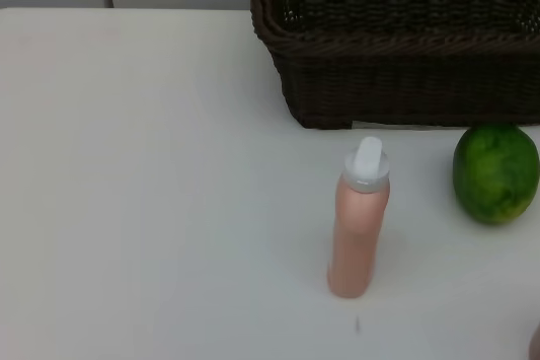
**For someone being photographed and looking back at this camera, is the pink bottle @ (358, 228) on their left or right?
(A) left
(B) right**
A

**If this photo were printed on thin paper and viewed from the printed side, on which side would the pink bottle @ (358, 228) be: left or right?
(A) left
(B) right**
B

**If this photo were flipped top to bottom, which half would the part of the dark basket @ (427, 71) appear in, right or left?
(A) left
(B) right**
B

